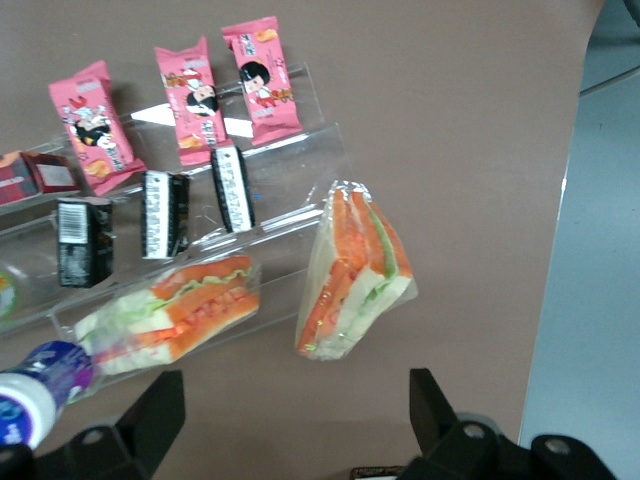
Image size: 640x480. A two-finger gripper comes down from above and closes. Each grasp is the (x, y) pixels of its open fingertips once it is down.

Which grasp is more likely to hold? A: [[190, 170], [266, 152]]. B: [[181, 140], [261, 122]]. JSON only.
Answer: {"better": "A", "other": "misses"}

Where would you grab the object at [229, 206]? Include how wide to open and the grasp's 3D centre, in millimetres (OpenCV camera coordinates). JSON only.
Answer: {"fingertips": [[207, 195], [262, 186]], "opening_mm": 51, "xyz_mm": [-83, -46, 358]}

